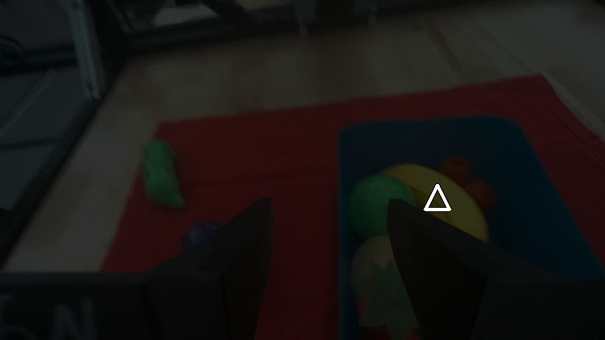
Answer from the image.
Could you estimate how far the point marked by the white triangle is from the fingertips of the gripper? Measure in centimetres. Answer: 14.1 cm
